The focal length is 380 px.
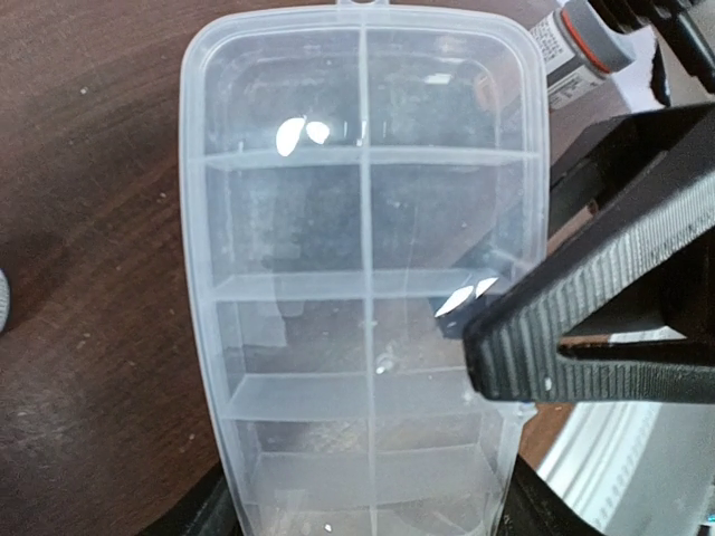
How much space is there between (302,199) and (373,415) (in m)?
0.043

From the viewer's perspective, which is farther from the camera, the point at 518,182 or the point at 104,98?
the point at 104,98

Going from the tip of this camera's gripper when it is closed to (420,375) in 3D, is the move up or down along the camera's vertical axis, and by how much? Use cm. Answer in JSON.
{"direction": "up", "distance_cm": 3.4}

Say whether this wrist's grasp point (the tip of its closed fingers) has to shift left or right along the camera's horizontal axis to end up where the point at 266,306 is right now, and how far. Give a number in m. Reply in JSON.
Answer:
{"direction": "left", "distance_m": 0.020}

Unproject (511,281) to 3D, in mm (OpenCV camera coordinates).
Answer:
(27, 0, 67)

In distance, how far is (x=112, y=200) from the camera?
0.128m

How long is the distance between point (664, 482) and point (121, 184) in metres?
0.542

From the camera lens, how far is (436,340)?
7.0cm

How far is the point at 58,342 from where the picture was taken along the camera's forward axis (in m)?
0.109

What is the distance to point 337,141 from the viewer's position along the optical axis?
0.205 ft

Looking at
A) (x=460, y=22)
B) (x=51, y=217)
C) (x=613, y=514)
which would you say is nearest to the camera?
(x=460, y=22)

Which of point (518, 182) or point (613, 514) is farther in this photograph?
point (613, 514)

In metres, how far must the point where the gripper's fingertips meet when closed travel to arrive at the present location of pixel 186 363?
0.084

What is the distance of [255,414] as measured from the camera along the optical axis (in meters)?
0.067

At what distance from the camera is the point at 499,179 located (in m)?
0.065

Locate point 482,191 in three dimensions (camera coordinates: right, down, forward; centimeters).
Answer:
(2.1, -1.6, 6.6)

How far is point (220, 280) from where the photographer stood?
6.5 cm

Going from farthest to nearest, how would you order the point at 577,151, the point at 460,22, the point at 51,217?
the point at 51,217 > the point at 577,151 > the point at 460,22

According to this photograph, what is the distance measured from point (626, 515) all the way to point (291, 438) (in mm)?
364

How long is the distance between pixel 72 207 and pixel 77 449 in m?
0.096

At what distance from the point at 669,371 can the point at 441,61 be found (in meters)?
0.074

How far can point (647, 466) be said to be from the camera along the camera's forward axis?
0.272 metres

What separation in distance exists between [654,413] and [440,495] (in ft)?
1.173

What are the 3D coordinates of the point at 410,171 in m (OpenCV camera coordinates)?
(0.008, -0.019, 0.064)

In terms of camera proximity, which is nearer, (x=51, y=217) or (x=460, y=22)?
(x=460, y=22)

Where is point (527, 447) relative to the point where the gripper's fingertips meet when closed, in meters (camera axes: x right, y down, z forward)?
(0.097, 0.050, 0.108)

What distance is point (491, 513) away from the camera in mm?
73
